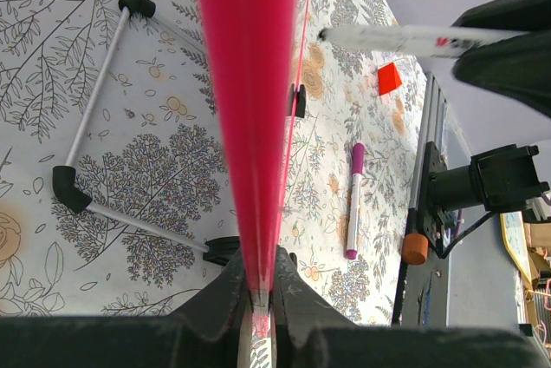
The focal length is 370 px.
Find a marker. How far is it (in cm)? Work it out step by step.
Pixel: (408, 37)
Endpoints: (319, 36), (488, 44)
Apparent size = √((488 - 319)² + (44 - 36)²) = 169 px
Actual size ≈ 5.8 cm
Distance from the camera = focal length · actual size / apparent size = 370 · 5.8 / 169 = 12.7 cm
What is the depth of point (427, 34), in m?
0.13
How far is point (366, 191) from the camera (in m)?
0.44
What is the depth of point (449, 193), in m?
0.55
